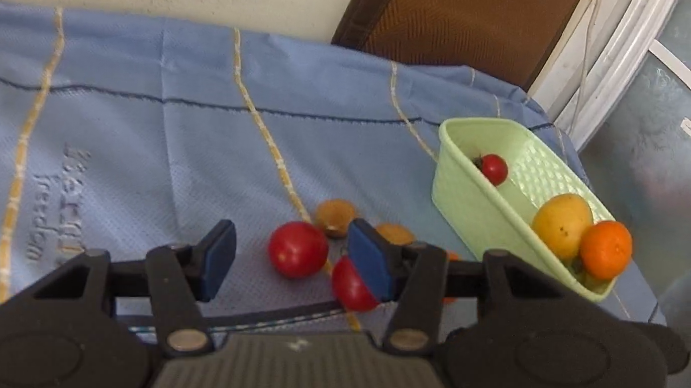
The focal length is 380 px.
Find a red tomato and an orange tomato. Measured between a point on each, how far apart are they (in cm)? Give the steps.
Red tomato: at (298, 246), depth ≈ 16.6 cm
Orange tomato: at (605, 248), depth ≈ 17.6 cm
Offset across the image ≈ 20.2 cm
Depth offset = 17.6 - 16.6 = 1.0 cm
Total distance = √(offset across the image² + depth offset²) = √(20.2² + 1.0²) = 20.2 cm
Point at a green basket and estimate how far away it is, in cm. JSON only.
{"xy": [488, 216], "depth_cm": 21.4}
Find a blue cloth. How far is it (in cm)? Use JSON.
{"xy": [144, 114], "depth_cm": 23.3}
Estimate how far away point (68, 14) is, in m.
0.251
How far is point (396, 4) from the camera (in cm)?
35.1
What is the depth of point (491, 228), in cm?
21.4
